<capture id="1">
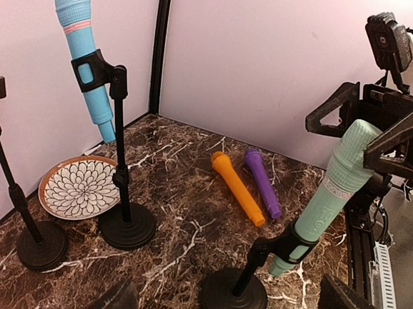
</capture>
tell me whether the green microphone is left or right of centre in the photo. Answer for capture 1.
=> right
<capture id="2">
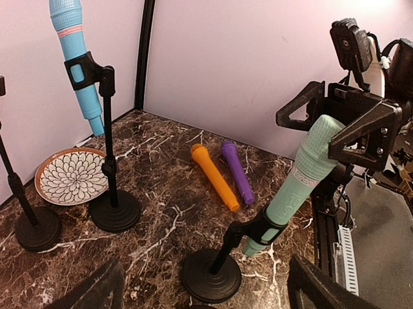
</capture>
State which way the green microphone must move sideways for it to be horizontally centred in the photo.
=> left
